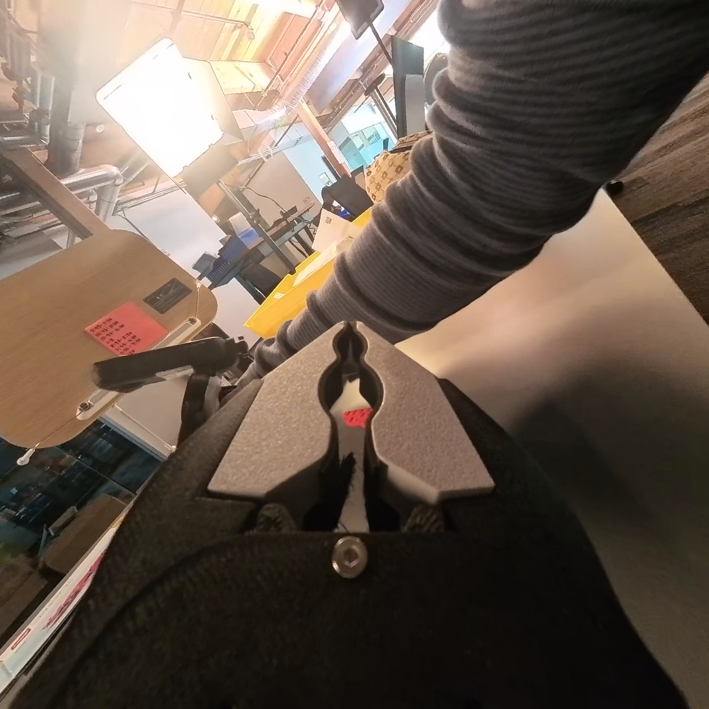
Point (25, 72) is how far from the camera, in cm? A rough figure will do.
Approx. 202 cm
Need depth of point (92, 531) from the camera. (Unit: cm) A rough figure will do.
Approx. 207 cm
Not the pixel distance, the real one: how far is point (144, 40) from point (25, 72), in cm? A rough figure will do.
Approx. 178 cm
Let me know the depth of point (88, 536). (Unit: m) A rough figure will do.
Approx. 2.05 m
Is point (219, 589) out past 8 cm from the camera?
No
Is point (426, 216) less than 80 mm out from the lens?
No
